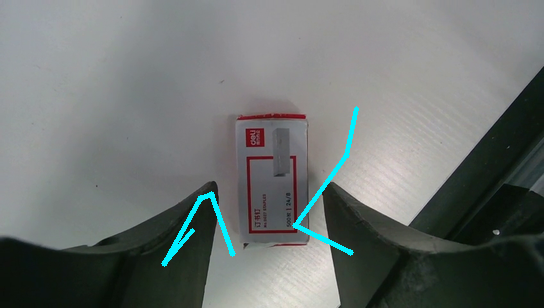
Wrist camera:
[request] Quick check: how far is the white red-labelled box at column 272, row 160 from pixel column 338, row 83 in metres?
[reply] 0.058
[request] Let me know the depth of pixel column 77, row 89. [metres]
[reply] 0.162
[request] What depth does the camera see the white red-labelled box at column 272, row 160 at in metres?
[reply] 0.149
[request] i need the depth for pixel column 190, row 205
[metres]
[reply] 0.107
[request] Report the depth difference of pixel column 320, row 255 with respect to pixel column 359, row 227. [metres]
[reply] 0.079
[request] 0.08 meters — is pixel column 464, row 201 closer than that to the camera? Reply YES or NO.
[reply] NO
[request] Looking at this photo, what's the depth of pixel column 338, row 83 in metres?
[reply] 0.157
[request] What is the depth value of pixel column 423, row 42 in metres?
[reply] 0.153
